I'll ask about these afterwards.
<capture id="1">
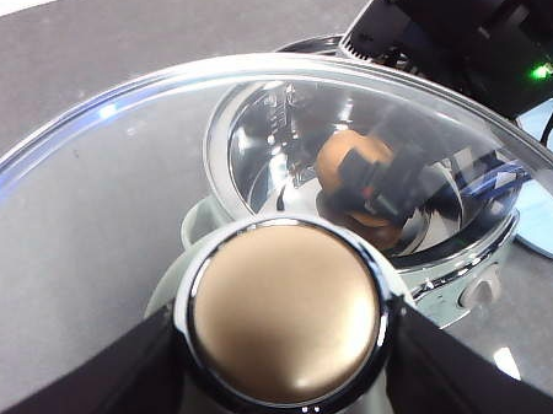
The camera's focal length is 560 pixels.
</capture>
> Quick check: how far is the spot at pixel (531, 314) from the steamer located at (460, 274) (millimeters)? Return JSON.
{"estimate_mm": 147}
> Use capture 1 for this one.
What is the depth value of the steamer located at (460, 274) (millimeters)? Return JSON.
{"estimate_mm": 374}
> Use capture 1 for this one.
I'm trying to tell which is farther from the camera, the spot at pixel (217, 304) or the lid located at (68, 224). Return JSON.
{"estimate": "lid located at (68, 224)"}
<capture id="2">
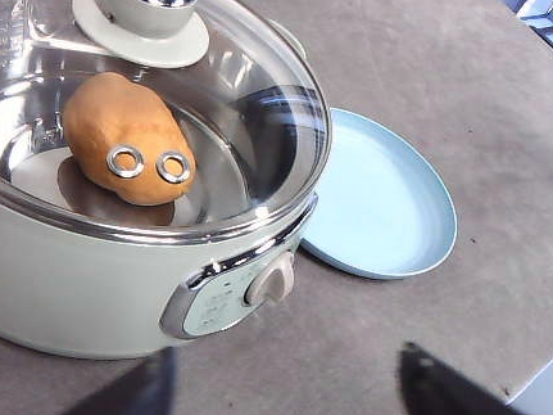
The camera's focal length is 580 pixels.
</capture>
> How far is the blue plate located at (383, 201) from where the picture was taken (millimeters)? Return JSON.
{"estimate_mm": 560}
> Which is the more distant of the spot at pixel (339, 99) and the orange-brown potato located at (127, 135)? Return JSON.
{"estimate": "spot at pixel (339, 99)"}
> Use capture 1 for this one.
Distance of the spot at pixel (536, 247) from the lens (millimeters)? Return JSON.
{"estimate_mm": 501}
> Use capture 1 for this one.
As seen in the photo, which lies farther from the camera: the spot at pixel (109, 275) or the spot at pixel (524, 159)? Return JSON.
{"estimate": "spot at pixel (109, 275)"}
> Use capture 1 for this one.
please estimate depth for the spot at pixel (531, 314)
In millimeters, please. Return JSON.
{"estimate_mm": 476}
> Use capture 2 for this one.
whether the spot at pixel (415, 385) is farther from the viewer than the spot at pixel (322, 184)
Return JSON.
{"estimate": false}
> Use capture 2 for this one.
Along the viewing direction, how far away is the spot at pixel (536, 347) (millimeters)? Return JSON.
{"estimate_mm": 508}
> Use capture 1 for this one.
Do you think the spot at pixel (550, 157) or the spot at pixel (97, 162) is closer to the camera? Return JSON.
{"estimate": "spot at pixel (550, 157)"}
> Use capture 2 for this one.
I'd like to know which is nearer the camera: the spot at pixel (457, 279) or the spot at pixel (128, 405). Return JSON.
{"estimate": "spot at pixel (128, 405)"}
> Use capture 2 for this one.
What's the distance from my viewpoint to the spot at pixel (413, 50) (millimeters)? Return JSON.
{"estimate_mm": 794}
